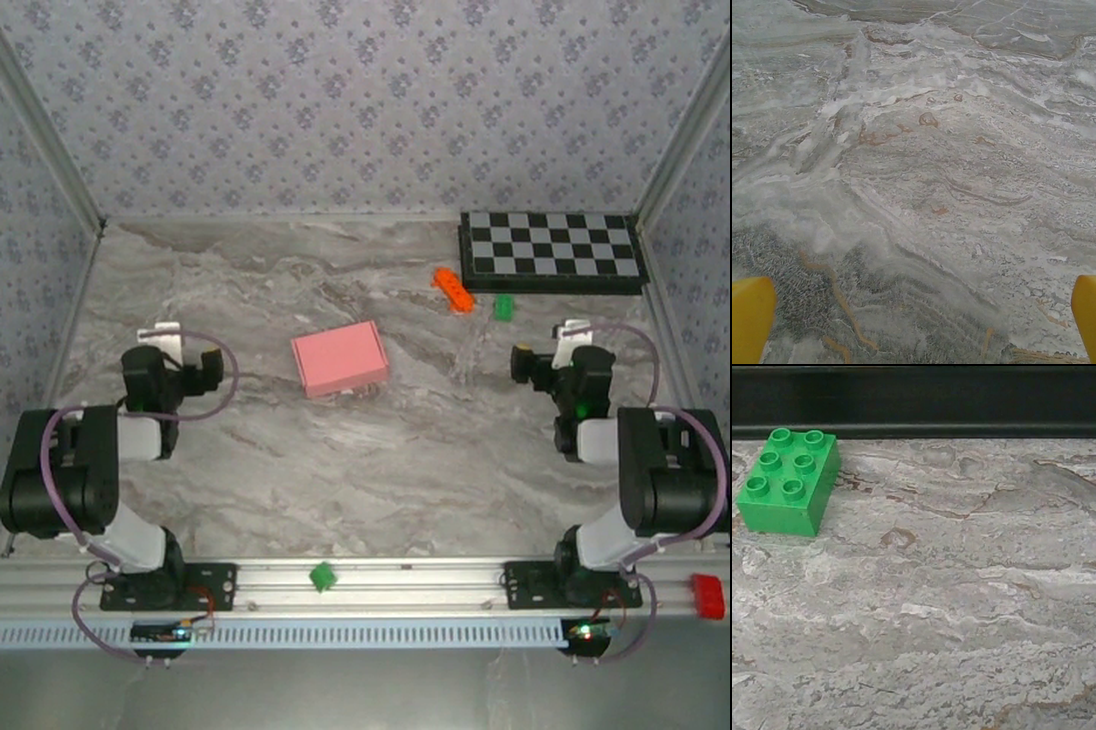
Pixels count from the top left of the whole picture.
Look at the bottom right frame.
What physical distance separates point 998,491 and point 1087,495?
4.2 centimetres

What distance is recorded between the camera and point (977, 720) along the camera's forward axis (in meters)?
0.15

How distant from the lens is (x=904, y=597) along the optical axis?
18.3cm

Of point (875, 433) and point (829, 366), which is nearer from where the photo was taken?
point (829, 366)

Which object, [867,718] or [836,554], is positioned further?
[836,554]

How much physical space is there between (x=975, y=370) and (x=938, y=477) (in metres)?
0.05

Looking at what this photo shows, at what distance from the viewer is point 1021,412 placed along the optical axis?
0.763 ft

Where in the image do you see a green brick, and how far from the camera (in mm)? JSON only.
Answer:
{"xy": [788, 482], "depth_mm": 193}

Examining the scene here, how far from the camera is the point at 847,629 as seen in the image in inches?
6.88

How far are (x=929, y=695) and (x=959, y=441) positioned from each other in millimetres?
136

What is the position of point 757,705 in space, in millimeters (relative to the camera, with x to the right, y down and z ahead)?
(-54, 54, 158)

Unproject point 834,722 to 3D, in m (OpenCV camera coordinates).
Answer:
(-0.027, 0.058, 0.154)

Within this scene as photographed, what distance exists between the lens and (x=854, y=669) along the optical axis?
0.17 m

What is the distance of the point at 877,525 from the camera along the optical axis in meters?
0.21

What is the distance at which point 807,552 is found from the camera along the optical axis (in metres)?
0.20

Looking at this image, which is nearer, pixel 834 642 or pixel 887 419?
pixel 834 642

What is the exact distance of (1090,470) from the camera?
22.5 cm

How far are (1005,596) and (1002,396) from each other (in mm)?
105
